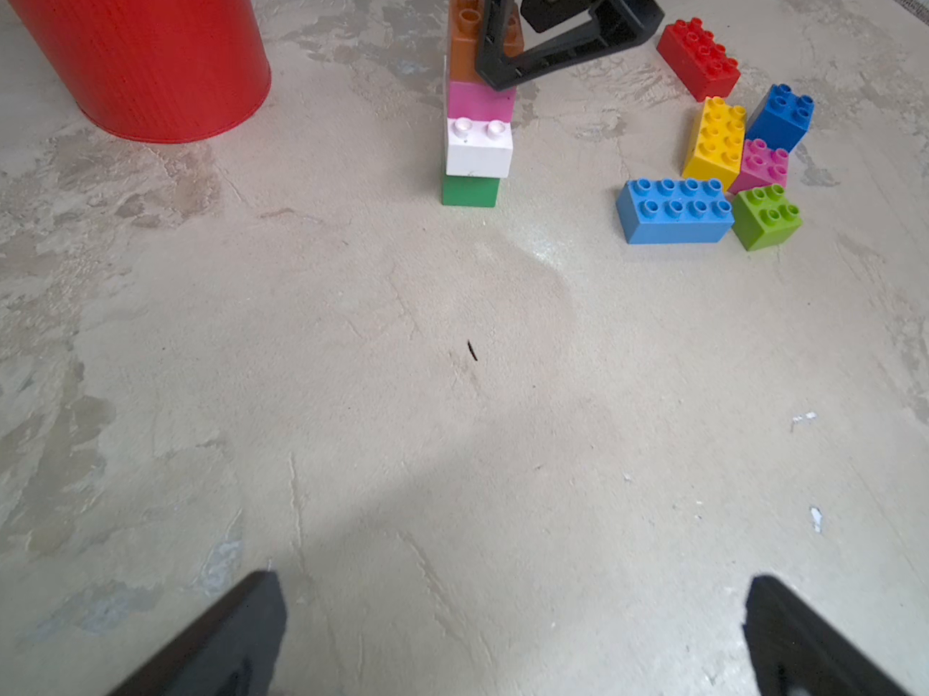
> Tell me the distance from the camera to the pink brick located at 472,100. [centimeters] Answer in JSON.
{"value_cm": 24.8}
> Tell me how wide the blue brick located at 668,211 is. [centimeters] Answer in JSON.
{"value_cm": 3.6}
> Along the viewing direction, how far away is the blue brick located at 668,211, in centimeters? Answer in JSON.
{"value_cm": 28.8}
